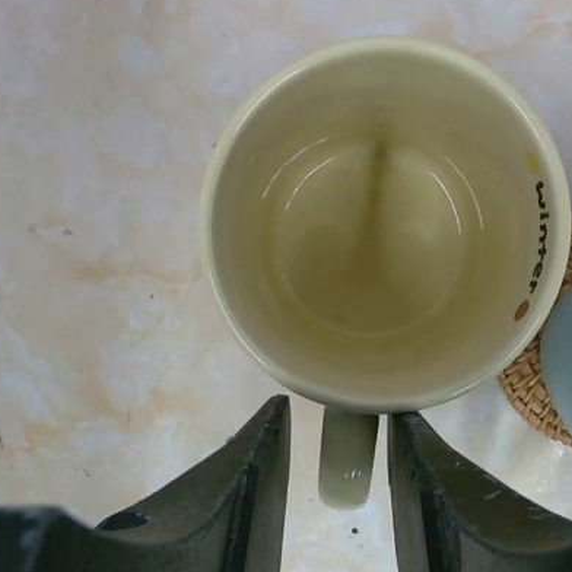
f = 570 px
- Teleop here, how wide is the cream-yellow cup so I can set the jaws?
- I'd say 7.7 cm.
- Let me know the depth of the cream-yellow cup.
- Estimated at 16.4 cm.
